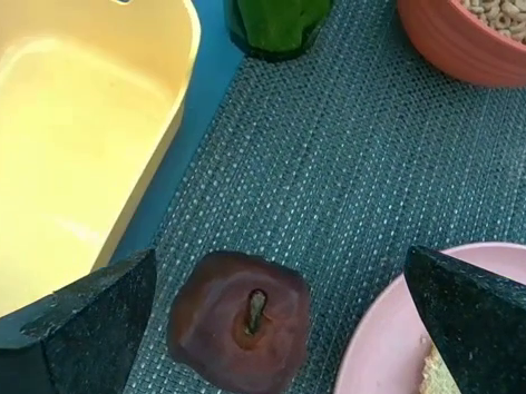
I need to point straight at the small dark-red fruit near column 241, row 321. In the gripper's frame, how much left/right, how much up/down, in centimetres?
left by 1.5, then down by 3.5
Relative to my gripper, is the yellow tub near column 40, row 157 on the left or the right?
left
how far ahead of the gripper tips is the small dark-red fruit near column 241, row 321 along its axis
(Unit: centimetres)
1.9
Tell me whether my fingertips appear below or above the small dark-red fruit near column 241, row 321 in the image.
above
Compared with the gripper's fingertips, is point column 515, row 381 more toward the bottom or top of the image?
bottom
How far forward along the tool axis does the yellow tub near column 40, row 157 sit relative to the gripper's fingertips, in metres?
0.116
